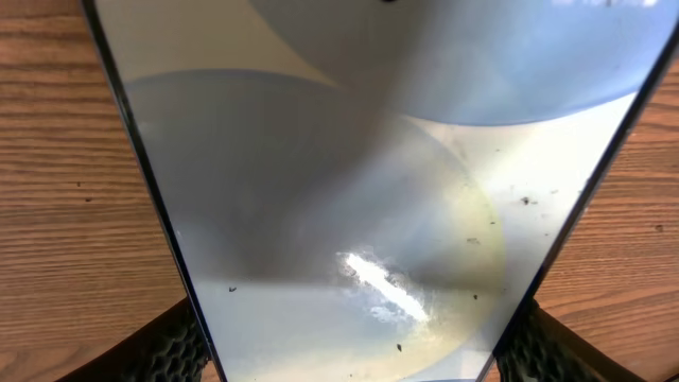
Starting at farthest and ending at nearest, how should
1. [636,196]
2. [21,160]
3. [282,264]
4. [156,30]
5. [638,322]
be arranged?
1. [638,322]
2. [636,196]
3. [21,160]
4. [282,264]
5. [156,30]

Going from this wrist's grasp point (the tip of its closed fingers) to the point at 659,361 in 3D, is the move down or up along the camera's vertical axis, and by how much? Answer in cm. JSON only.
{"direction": "down", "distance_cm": 11.1}

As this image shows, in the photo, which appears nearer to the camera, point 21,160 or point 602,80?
point 602,80

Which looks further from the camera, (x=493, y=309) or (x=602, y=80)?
(x=493, y=309)

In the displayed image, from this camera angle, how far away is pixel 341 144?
5.0 centimetres

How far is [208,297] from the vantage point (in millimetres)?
69

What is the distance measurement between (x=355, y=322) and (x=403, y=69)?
5.2 centimetres

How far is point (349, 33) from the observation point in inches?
1.65

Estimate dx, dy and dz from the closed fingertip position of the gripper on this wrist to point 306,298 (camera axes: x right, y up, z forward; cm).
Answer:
(-0.6, 1.3, -2.7)

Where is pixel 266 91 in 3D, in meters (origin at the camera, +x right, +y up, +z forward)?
(-0.010, 0.013, 0.046)

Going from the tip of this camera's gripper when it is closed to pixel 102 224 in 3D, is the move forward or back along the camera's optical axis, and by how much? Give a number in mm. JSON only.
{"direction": "forward", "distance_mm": 59}

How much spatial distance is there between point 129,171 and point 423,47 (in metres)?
0.141

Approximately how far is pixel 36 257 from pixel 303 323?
0.522 ft

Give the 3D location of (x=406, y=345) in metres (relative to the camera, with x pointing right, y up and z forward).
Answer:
(0.015, -0.035, 0.078)

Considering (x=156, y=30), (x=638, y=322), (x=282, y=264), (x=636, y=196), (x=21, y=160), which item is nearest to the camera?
(x=156, y=30)

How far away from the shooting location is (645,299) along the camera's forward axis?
0.244m

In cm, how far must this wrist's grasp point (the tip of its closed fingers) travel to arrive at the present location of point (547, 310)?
20.5

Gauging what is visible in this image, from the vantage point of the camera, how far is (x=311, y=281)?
2.60 inches

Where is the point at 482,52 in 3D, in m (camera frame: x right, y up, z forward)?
(0.018, 0.017, 0.043)

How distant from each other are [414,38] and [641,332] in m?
0.342

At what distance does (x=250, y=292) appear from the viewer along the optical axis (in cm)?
6.8

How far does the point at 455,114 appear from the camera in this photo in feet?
0.154

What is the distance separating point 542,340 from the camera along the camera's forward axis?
0.066m

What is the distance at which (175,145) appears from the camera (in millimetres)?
50

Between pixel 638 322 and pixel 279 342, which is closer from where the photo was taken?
pixel 279 342

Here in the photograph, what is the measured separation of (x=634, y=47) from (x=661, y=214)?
0.726ft
